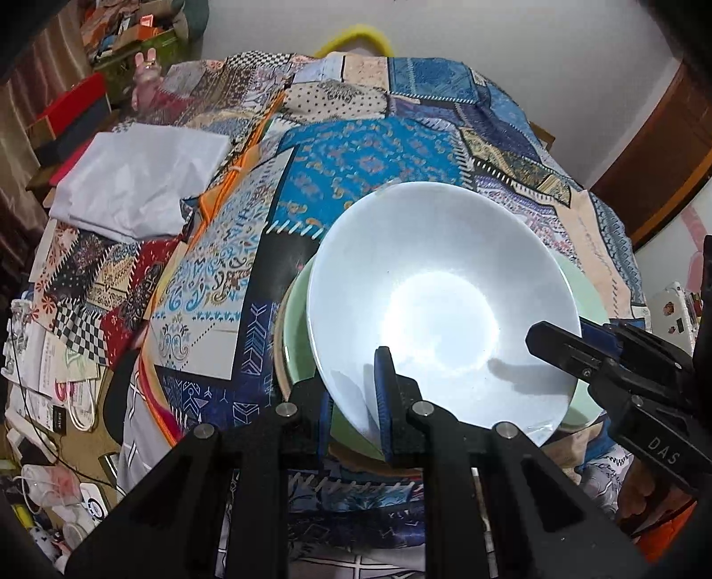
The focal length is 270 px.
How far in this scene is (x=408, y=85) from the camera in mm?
602

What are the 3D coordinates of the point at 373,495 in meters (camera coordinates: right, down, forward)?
(0.012, 0.149, 0.155)

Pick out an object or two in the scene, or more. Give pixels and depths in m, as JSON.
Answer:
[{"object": "white bowl", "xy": [438, 307], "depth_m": 0.155}]

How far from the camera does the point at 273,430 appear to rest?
69mm

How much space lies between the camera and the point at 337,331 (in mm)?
116

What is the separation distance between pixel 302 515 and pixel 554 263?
225 mm

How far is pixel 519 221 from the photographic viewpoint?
137 mm

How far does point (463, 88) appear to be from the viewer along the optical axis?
0.582 metres

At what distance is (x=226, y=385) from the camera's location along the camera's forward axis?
0.530 ft

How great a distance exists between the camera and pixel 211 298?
198mm

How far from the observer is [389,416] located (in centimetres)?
7.7

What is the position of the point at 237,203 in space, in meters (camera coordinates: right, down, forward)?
(-0.135, -0.095, 0.276)

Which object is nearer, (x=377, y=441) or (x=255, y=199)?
(x=377, y=441)

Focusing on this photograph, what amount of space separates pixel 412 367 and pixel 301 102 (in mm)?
550

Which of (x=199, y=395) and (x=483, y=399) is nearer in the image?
(x=483, y=399)

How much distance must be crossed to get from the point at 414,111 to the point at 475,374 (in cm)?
57.5

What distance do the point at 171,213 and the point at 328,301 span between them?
445 mm
